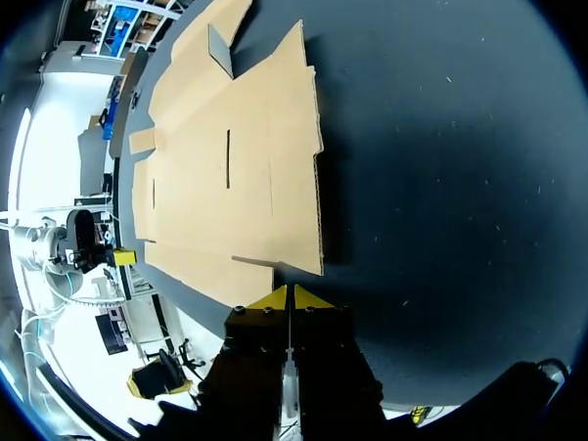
camera distance point column 140, row 294 minus point column 183, row 269:
84.0 centimetres
estimated depth of point column 332, row 86:
9.0 centimetres
less depth (point column 281, row 297 vs point column 150, row 327):
point column 281, row 297
point column 369, row 283 observed depth:
8.7 centimetres
